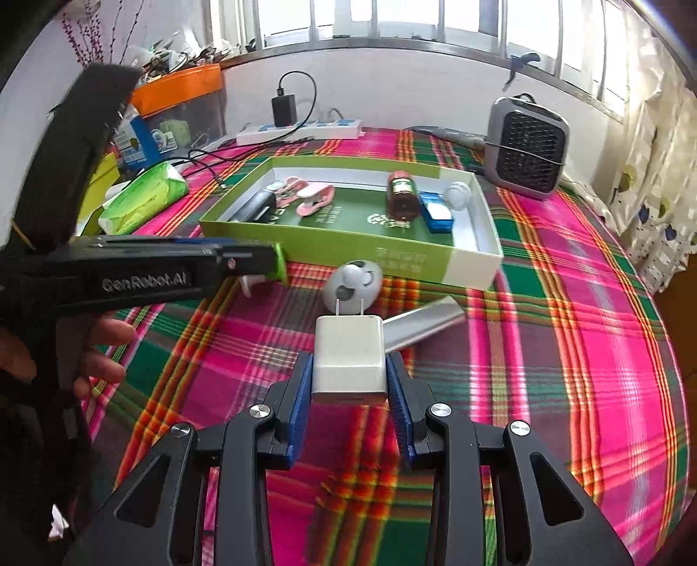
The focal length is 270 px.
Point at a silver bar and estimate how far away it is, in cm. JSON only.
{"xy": [423, 327], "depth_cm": 15.6}
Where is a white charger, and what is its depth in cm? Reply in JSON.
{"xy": [349, 362], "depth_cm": 11.2}
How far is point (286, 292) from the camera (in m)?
0.19
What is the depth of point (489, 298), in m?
0.18
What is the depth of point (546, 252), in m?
0.22
